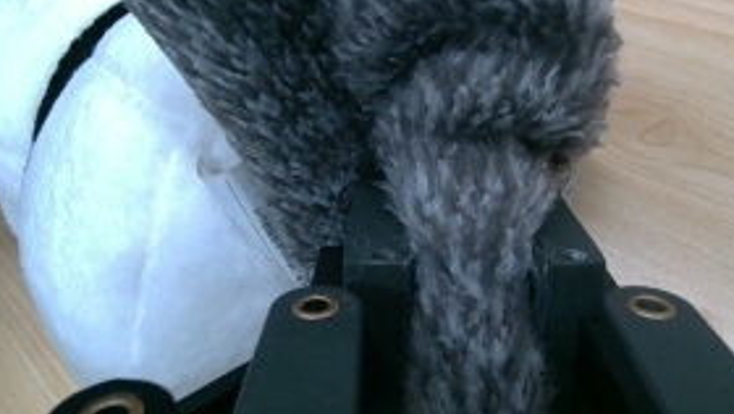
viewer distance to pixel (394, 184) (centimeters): 8.6
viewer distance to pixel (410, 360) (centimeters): 7.7
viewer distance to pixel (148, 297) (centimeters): 12.8
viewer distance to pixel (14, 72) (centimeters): 19.0
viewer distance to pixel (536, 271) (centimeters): 7.7
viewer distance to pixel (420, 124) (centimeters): 8.3
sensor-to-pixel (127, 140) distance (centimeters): 14.3
